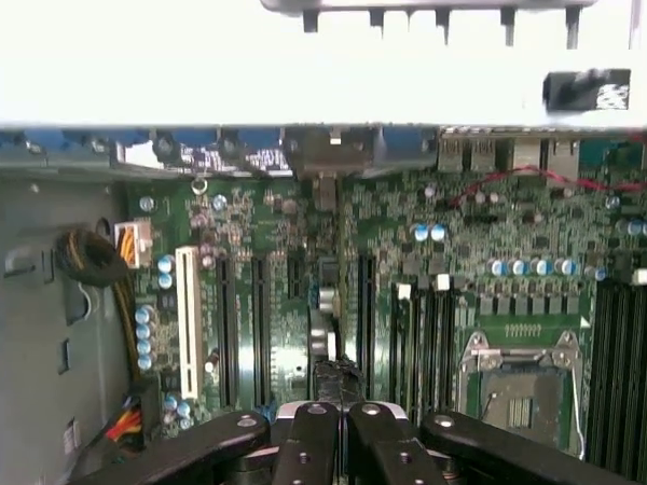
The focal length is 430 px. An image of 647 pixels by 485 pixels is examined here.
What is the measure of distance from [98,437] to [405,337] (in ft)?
0.558

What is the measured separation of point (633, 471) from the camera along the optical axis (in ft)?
0.872

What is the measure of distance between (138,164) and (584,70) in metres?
0.132

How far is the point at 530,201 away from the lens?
0.815 feet

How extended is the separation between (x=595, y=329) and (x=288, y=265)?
18.9cm

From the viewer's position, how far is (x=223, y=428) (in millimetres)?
97

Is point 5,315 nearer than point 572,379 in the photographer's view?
Yes

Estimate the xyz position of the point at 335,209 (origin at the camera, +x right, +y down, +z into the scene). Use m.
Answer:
(0.007, -0.019, 0.244)

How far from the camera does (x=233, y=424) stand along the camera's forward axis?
10.0cm

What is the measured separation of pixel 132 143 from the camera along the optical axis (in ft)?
0.414

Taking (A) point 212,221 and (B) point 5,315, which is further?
(A) point 212,221

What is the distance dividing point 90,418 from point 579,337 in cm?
27.8

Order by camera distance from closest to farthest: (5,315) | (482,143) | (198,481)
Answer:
(198,481) < (5,315) < (482,143)

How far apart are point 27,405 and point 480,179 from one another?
0.796 ft

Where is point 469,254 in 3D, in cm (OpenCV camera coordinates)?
(8.5, 0.7, 25.0)

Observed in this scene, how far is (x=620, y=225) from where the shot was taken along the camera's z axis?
25.2 cm

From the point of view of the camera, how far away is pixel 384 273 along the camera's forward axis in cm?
24.9

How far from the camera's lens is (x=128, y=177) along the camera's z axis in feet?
0.680

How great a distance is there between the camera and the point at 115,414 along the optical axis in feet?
0.720

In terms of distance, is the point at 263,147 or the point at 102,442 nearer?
the point at 263,147

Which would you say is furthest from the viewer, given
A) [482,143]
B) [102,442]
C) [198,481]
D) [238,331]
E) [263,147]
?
[238,331]

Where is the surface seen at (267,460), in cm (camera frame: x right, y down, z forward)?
(-1.3, 4.9, 9.5)

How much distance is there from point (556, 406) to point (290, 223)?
7.75 inches
